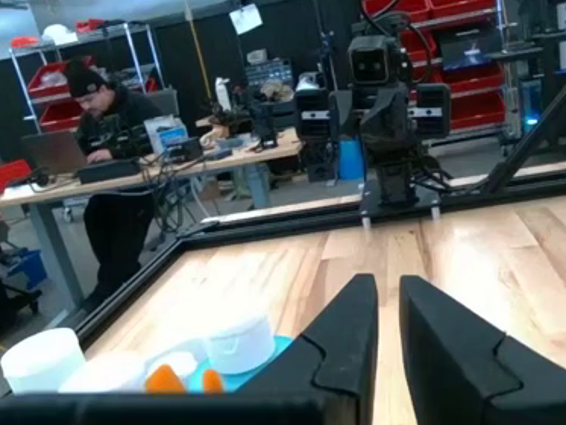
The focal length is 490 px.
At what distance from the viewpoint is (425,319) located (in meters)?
0.079

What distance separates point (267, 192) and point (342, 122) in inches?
78.09

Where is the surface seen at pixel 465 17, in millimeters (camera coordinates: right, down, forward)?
(1450, -1554, 3754)

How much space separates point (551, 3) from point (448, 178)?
10.910 feet

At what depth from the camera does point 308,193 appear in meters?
3.633

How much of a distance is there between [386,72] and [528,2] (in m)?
3.806

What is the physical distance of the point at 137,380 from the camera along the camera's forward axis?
0.576 ft

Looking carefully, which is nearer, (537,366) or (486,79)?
(537,366)

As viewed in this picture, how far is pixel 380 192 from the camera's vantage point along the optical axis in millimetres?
758

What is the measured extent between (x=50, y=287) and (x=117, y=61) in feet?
7.881

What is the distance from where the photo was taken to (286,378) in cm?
6.3

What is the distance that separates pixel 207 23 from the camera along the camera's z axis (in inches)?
184.55

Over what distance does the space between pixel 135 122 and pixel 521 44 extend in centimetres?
281.6

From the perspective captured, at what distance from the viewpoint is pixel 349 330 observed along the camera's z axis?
0.076 meters

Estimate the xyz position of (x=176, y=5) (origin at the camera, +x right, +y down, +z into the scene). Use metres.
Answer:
(-0.982, -1.954, 4.784)

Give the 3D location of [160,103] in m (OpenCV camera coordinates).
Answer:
(-0.643, -0.579, 2.721)

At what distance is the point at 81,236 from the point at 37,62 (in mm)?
2684

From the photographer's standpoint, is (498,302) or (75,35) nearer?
(498,302)

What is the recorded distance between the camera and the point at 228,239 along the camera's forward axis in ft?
2.725

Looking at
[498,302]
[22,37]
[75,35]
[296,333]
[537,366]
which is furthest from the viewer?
[22,37]

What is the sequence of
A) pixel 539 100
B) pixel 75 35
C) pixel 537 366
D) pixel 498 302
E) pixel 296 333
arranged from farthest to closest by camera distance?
pixel 75 35 > pixel 539 100 > pixel 296 333 > pixel 498 302 > pixel 537 366

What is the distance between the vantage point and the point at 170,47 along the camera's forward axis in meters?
4.762
